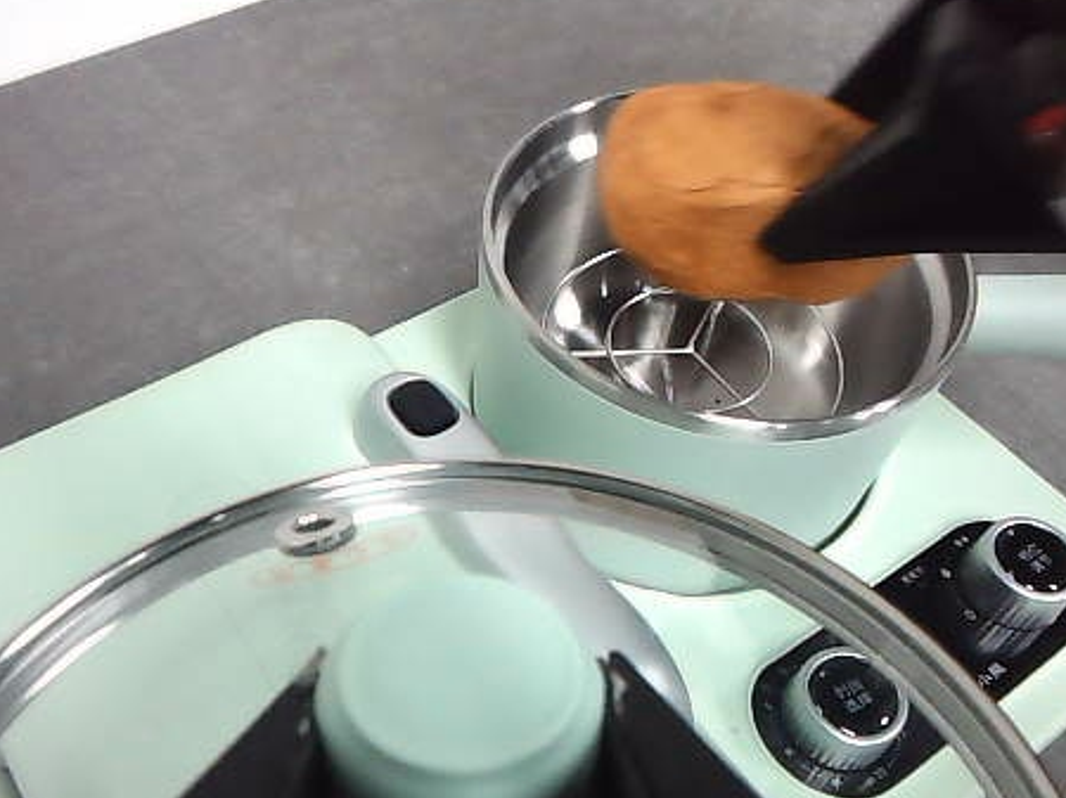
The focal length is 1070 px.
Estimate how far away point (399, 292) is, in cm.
52.1
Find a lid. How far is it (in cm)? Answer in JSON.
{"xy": [342, 578], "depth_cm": 32.6}
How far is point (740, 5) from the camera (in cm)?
68.7
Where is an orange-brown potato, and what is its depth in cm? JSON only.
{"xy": [700, 159], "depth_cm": 31.3}
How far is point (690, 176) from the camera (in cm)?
31.0
